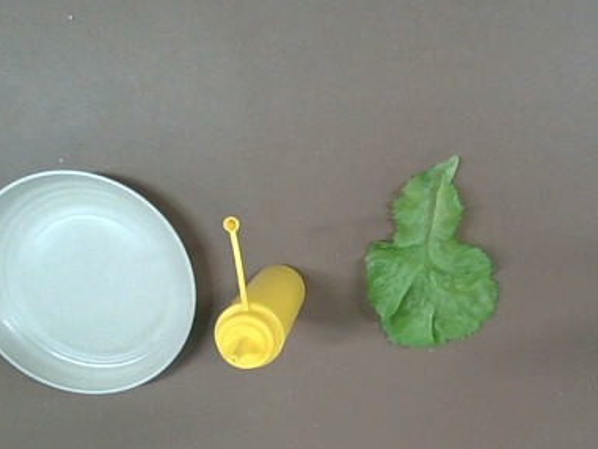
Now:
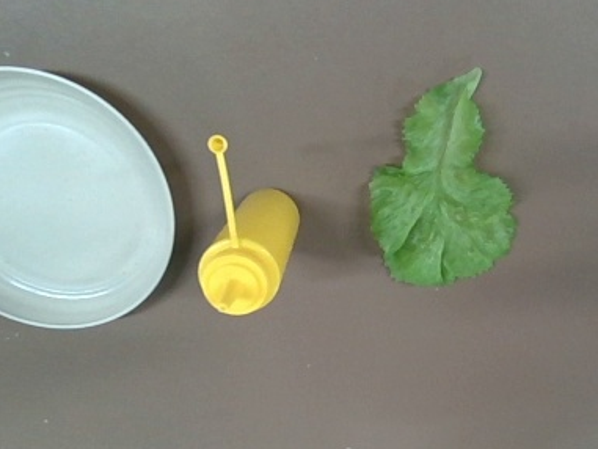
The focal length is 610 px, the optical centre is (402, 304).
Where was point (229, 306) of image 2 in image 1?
[240, 359]
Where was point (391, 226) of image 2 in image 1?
[385, 294]
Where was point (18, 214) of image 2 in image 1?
[62, 293]
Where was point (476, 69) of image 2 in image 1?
[454, 157]
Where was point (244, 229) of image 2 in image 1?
[253, 296]
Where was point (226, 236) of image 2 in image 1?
[238, 301]
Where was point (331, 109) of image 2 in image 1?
[331, 195]
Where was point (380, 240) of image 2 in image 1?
[376, 307]
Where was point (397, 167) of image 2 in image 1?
[389, 242]
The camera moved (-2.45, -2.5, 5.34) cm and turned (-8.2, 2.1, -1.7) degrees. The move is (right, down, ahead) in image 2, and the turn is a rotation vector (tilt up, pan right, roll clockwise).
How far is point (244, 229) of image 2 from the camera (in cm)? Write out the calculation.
Same point in image 1: (253, 296)
Lens distortion: small
Without the rotation = (253, 296) rotated by (8.2, -2.1, 1.7) degrees = (229, 203)
Parallax in y = 203 - 229 = -26 px
Pixels from centre = 203 - 304 = -101 px
Depth = (focal length * move down - pixels from centre * move ahead) / parallax = (610 * (-2.5) - (-101) * 5.34) / (-26) = (-1525 - (-539.34)) / (-26) = -985.66 / (-26) = 37.9 cm
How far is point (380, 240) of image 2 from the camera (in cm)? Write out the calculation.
Same point in image 1: (376, 307)
Lens distortion: small
Without the rotation = (376, 307) rotated by (8.2, -2.1, 1.7) degrees = (354, 218)
Parallax in x = 354 - 380 = -26 px
Pixels from centre = 354 - 402 = -48 px
Depth = (focal length * move right - pixels from centre * move ahead) / parallax = (610 * (-2.45) - (-48) * 5.34) / (-26) = (-1494.5 - (-256.32)) / (-26) = -1238.18 / (-26) = 47.6 cm
